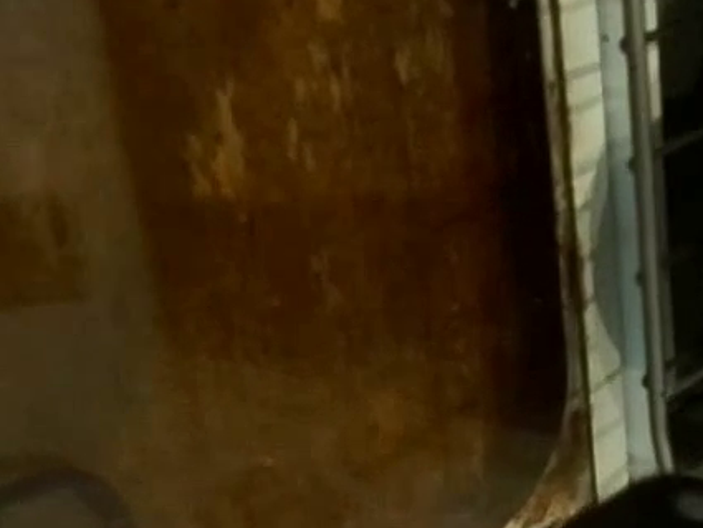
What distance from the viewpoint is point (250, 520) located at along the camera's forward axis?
0.251 meters

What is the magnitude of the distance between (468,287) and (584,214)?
0.047 m

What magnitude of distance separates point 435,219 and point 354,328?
3.1 centimetres

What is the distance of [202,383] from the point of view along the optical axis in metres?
0.239

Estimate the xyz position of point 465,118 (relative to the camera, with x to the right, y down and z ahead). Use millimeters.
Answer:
(26, -33, 274)

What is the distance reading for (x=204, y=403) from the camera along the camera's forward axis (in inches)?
9.43

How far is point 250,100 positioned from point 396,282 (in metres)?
0.055

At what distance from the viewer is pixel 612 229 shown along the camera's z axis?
0.243 metres

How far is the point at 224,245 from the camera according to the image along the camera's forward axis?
0.776 ft

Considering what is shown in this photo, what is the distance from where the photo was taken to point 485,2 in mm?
272

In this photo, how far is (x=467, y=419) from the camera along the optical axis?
0.951 feet

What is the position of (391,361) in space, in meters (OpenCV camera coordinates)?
(0.009, 0.021, 0.270)

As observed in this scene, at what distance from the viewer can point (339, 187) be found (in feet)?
0.831

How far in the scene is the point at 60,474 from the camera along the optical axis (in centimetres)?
22.2

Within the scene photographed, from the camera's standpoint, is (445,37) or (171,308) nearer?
(171,308)

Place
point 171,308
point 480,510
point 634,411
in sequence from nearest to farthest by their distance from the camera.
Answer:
point 171,308 < point 634,411 < point 480,510

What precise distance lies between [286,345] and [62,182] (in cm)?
5.7

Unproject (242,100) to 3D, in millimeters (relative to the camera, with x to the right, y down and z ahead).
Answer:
(-19, -30, 234)

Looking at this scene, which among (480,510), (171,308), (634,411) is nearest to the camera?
(171,308)

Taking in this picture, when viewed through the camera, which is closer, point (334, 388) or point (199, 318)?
point (199, 318)

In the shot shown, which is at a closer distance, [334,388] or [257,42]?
[257,42]

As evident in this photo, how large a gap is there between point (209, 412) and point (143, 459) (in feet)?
0.050

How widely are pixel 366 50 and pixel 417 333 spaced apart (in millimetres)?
64
